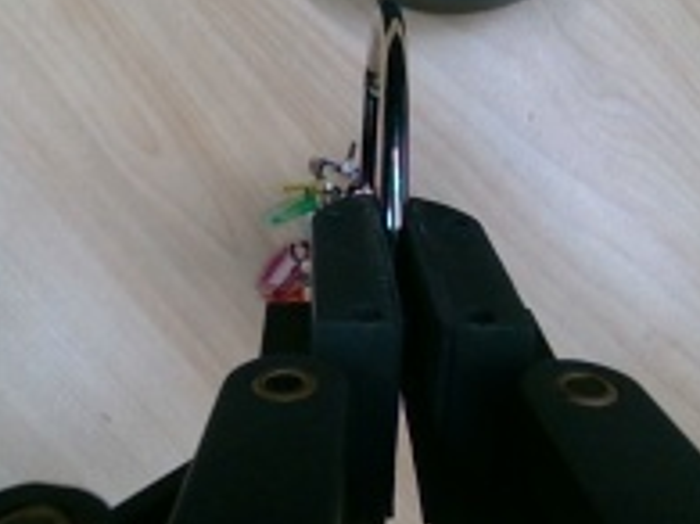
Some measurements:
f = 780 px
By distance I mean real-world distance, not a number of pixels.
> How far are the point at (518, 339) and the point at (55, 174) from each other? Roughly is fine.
approx. 25 cm
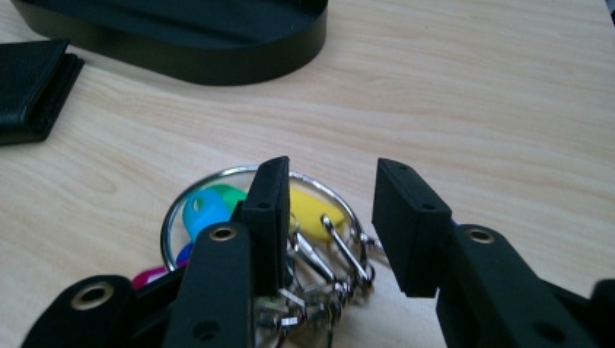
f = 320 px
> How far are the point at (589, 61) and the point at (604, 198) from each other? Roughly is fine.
approx. 15 cm
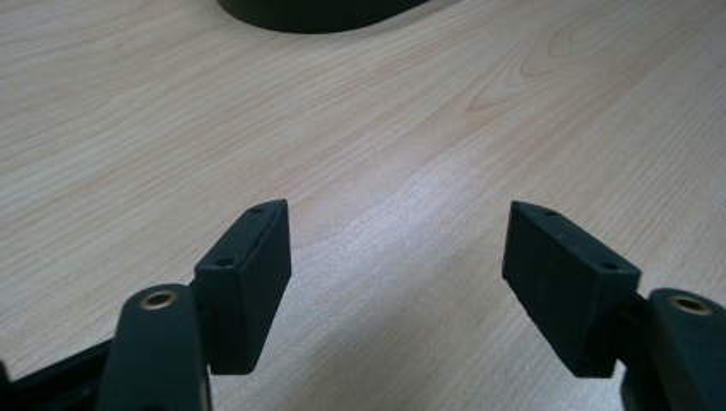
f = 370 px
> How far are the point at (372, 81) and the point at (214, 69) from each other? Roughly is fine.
approx. 9 cm
